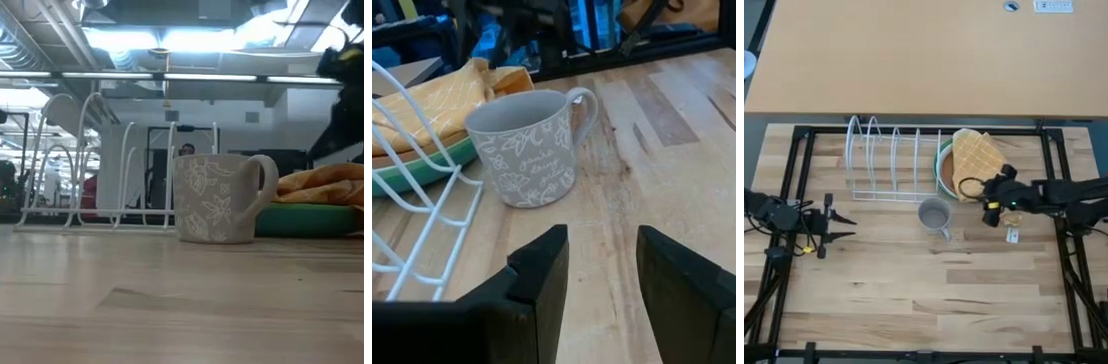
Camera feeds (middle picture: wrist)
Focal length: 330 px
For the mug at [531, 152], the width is 5.3 inches.
